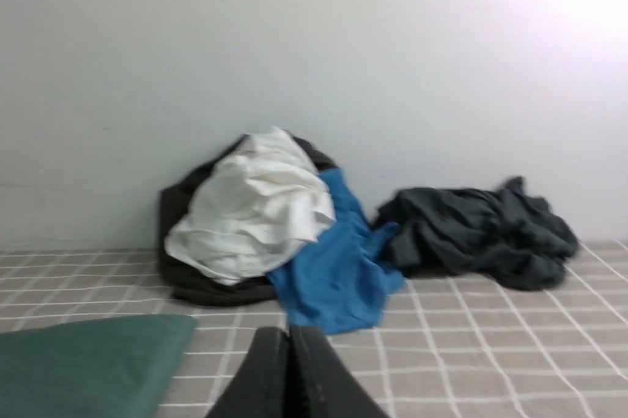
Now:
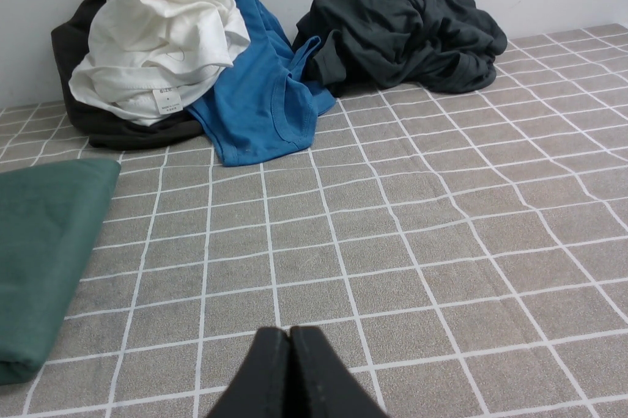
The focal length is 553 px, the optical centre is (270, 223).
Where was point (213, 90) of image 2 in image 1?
[293, 260]
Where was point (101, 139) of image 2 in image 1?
[183, 292]
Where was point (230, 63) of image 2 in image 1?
[313, 239]
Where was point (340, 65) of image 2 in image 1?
[415, 251]
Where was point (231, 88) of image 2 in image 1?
[309, 260]
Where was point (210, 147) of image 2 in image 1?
[281, 312]
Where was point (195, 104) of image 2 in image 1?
[275, 270]
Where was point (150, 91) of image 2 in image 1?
[236, 255]
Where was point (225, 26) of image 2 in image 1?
[314, 207]
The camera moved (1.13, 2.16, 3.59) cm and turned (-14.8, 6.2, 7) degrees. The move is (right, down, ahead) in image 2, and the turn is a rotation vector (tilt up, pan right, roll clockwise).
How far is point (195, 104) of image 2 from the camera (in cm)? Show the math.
Match in image 1: (275, 270)
Lens distortion: small
Without the rotation = (275, 270) rotated by (14.8, -6.2, -7) degrees = (211, 129)
Disparity in y = 129 - 104 = 25 px
Pixels from centre = 129 - 223 = -94 px
Depth = (focal length * move down - pixels from centre * move ahead) / disparity = (553 * 2.16 - (-94) * 3.59) / 25 = (1194.48 - (-337.46)) / 25 = 1531.94 / 25 = 61.3 cm
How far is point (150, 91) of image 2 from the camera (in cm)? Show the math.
Match in image 1: (236, 255)
Lens distortion: small
Without the rotation = (236, 255) rotated by (14.8, -6.2, -7) degrees = (169, 118)
Disparity in y = 118 - 91 = 27 px
Pixels from centre = 118 - 223 = -105 px
Depth = (focal length * move down - pixels from centre * move ahead) / disparity = (553 * 2.16 - (-105) * 3.59) / 27 = (1194.48 - (-376.95)) / 27 = 1571.43 / 27 = 58.2 cm
